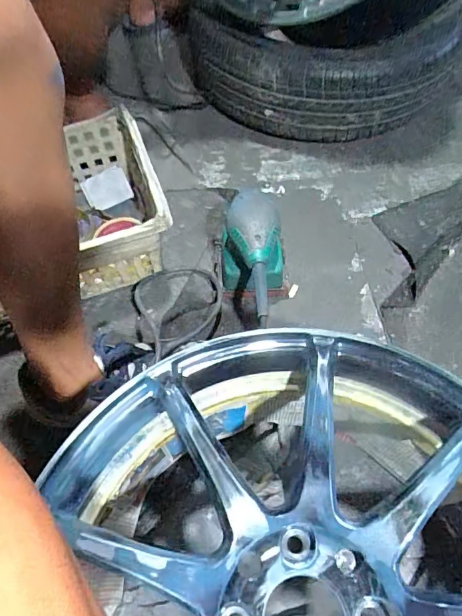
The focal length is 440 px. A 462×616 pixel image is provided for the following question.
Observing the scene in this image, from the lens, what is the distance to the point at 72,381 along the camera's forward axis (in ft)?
1.583

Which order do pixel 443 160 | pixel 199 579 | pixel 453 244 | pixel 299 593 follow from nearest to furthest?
pixel 199 579 < pixel 299 593 < pixel 453 244 < pixel 443 160

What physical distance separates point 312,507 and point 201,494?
211 mm

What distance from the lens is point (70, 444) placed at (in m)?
0.343

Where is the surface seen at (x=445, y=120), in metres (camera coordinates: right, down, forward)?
(0.384, -0.337, 0.782)

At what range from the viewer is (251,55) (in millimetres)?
737

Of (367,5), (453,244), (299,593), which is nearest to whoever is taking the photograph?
(299,593)

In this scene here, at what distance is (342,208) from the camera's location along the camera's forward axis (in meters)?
0.744

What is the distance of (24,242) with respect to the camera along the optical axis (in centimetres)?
37.6

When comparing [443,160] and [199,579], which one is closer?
[199,579]

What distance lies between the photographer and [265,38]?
27.04 inches

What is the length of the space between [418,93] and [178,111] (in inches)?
18.73

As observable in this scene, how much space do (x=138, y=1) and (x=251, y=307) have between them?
960 millimetres

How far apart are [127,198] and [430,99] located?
557mm

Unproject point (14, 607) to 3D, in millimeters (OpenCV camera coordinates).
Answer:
(-79, 110, 160)

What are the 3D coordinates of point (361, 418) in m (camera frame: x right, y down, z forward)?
(0.131, 0.112, 0.441)

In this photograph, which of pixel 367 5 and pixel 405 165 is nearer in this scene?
pixel 367 5

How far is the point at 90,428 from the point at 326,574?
0.213m

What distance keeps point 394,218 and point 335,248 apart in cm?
11.4

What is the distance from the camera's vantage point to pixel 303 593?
0.464 meters

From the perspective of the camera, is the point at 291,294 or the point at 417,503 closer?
the point at 417,503

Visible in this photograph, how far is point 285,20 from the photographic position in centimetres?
64.5

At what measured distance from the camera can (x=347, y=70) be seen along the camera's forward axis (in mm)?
689
